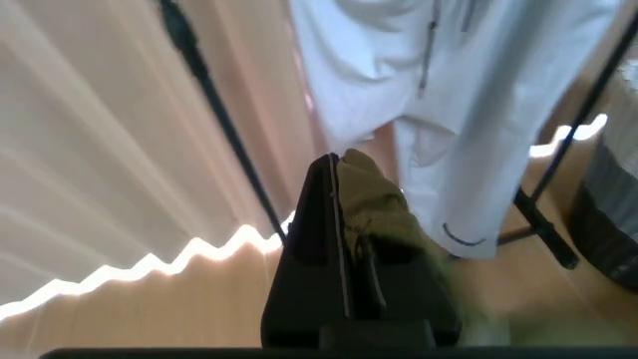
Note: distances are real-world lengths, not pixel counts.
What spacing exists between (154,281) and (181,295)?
5.09 inches

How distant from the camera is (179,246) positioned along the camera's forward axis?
1153 millimetres

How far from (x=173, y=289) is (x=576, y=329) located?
1173 mm

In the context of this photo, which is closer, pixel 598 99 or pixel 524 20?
pixel 524 20

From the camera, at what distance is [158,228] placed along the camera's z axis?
1043mm

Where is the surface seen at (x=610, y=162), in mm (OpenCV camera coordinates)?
(683, -35, 749)

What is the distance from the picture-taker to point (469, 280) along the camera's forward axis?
0.925 metres

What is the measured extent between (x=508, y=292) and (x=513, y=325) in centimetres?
8.6

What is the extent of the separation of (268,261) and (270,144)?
43.7 centimetres

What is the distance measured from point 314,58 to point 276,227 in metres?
0.403

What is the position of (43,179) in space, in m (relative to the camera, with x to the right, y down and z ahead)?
(-0.627, 0.004, 0.757)

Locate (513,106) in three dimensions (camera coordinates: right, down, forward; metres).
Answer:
(0.253, -0.090, 0.413)

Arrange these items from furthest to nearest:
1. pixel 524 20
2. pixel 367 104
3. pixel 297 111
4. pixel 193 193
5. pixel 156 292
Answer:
pixel 156 292
pixel 193 193
pixel 297 111
pixel 367 104
pixel 524 20

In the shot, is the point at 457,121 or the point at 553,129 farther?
the point at 553,129

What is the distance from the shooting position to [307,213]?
0.326 feet

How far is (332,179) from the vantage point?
107mm

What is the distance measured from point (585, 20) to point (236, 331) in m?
1.045

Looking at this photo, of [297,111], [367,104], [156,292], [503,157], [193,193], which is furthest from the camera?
[156,292]

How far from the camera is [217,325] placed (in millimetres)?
1015

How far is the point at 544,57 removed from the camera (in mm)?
356

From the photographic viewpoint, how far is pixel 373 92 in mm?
589

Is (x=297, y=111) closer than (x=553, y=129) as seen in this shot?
Yes

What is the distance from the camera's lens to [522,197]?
40.10 inches
